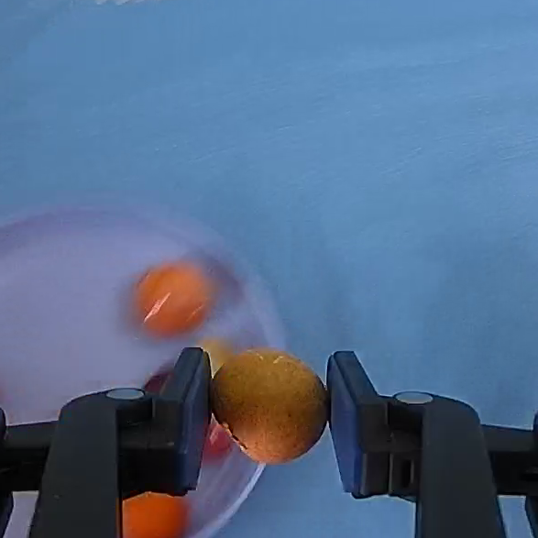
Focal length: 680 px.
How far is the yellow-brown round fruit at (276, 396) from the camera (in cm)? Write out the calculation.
Real span ≈ 2.1 cm
Opposite edges: (232, 435), (309, 368)
Span in pixels = √((309 − 232)² + (435 − 368)²) = 102 px
Distance = focal length × real span ÷ span in pixels = 680 × 2.1 ÷ 102 = 14.0 cm
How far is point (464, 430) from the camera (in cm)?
9.2
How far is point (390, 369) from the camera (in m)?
0.344
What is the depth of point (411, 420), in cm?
10.2
